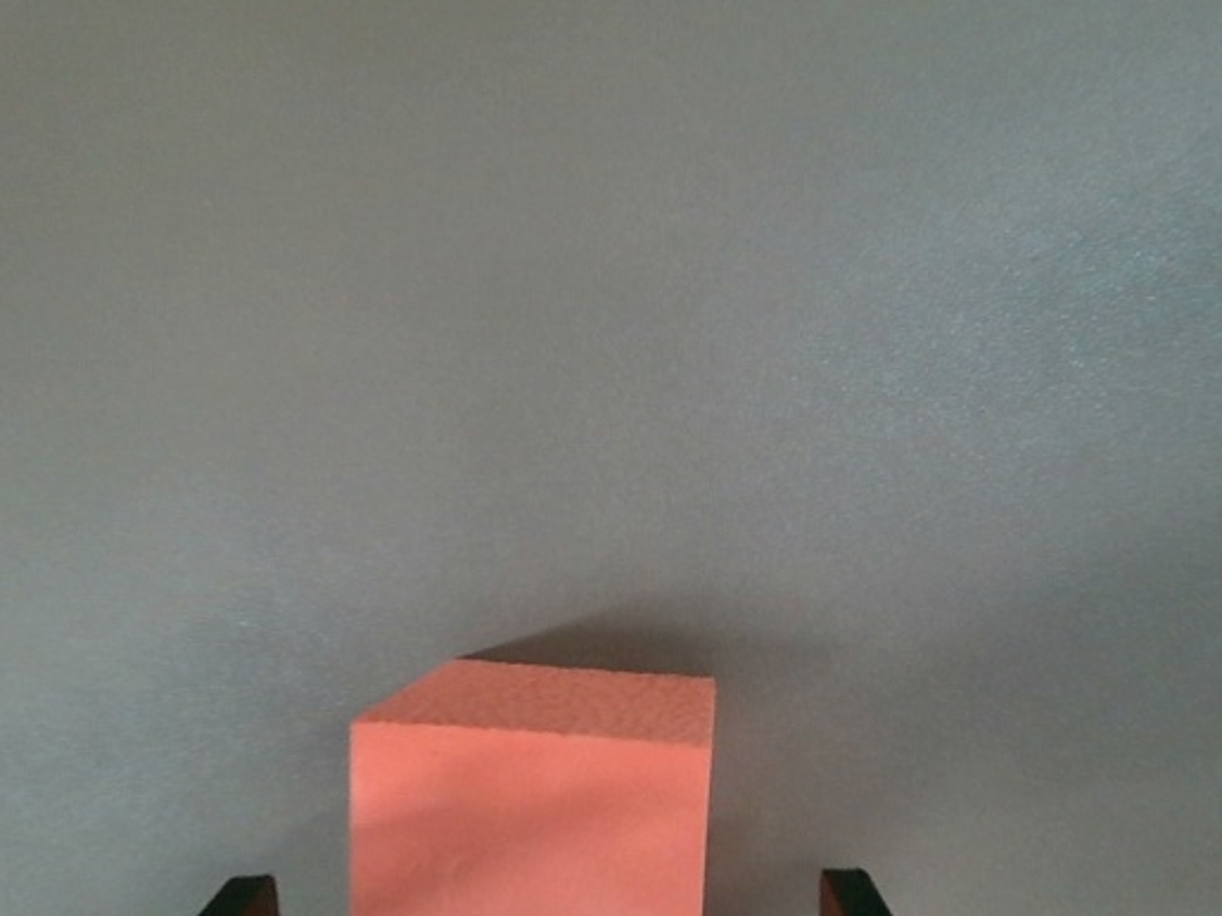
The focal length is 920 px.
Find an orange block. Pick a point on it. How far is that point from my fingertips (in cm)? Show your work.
Where the fingertips would meet: pixel (550, 888), depth ≈ 16.4 cm
Orange block: pixel (527, 798), depth ≈ 14.3 cm
Ahead = object depth − fingertip depth = 14.3 − 16.4 = -2.1 cm
Right of the fingertips ≈ -0.2 cm
Down from the fingertips ≈ -2.2 cm
Total distance = √(ahead² + right² + down²) = √((-2.1)² + (-0.2)² + (-2.2)²) = 3.0 cm
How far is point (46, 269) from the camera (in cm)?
21.7
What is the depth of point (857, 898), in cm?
13.6
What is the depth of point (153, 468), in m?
0.216
